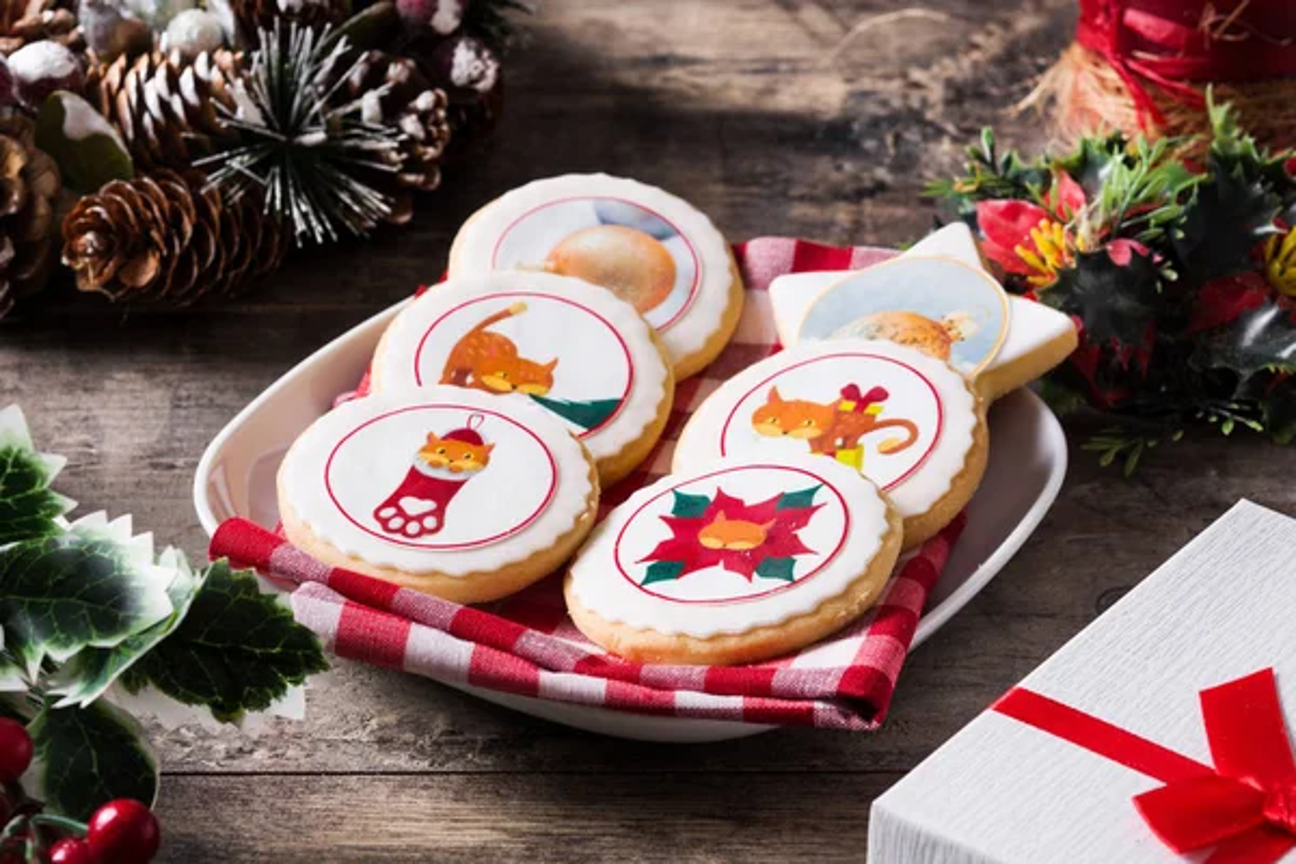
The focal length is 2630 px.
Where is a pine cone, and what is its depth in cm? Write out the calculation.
Location: (169, 240)
Edges: (63, 238), (288, 240)
Apparent size = √((288 - 63)² + (240 - 238)²) = 225 px
Real size ≈ 5.9 cm
Distance = focal length · real size / apparent size = 2630 · 5.9 / 225 = 69.0 cm
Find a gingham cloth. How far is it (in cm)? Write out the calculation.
Location: (547, 627)
Edges: (301, 621), (949, 549)
Apparent size = √((949 - 301)² + (621 - 549)²) = 652 px
Real size ≈ 13.7 cm
Distance = focal length · real size / apparent size = 2630 · 13.7 / 652 = 55.3 cm
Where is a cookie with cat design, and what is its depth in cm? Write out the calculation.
Location: (733, 562)
Edges: (569, 601), (897, 523)
Apparent size = √((897 - 569)² + (601 - 523)²) = 337 px
Real size ≈ 7.2 cm
Distance = focal length · real size / apparent size = 2630 · 7.2 / 337 = 56.2 cm
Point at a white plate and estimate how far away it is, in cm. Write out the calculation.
Location: (351, 357)
Edges: (201, 467), (1024, 538)
Apparent size = √((1024 - 201)² + (538 - 467)²) = 826 px
Real size ≈ 19.3 cm
Distance = focal length · real size / apparent size = 2630 · 19.3 / 826 = 61.5 cm
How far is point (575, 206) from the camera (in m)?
0.678
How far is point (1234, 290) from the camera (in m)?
0.650
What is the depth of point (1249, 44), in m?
0.753
